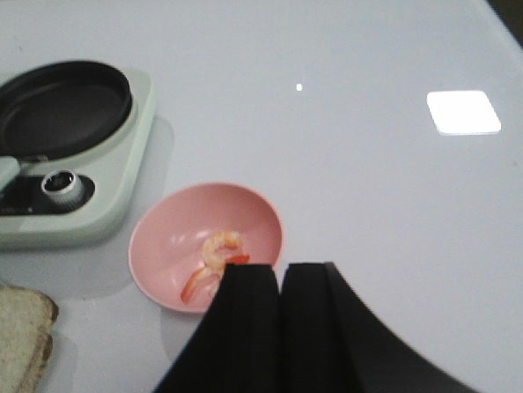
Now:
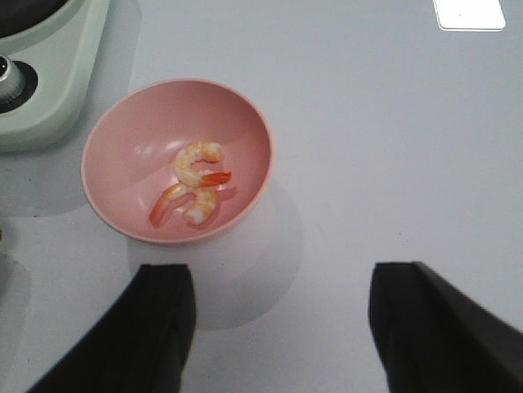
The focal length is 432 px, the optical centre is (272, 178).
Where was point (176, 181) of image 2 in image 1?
[203, 265]
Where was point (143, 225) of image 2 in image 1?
[177, 300]
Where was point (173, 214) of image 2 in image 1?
[200, 293]
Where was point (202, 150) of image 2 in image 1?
[225, 238]
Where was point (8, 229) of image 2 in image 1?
[61, 310]
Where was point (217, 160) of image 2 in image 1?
[237, 246]
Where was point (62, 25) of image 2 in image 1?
[115, 146]
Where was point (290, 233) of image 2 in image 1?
hidden
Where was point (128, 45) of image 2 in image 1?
[164, 158]
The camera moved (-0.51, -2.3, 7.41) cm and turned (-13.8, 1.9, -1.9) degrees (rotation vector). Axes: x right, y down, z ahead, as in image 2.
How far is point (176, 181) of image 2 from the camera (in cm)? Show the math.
In image 1: (203, 265)
Lens distortion: small
With the camera's turn undone = (203, 265) rotated by (13.8, -1.9, 1.9) degrees = (188, 157)
Parallax in y = 157 − 181 = -24 px
Pixels from centre = 157 − 178 = -21 px
Depth = (focal length × move down − pixels from centre × move ahead) ÷ parallax = (432 × (-2.3) − (-21) × 7.41) ÷ (-24) = (-993.6 − (-155.61)) ÷ (-24) = -837.99 ÷ (-24) = 34.9 cm
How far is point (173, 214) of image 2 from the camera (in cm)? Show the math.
In image 1: (200, 293)
Lens distortion: small
With the camera's turn undone = (200, 293) rotated by (13.8, -1.9, 1.9) degrees = (186, 184)
Parallax in y = 184 − 214 = -30 px
Pixels from centre = 184 − 178 = 6 px
Depth = (focal length × move down − pixels from centre × move ahead) ÷ parallax = (432 × (-2.3) − 6 × 7.41) ÷ (-30) = (-993.6 − 44.46) ÷ (-30) = -1038.06 ÷ (-30) = 34.6 cm
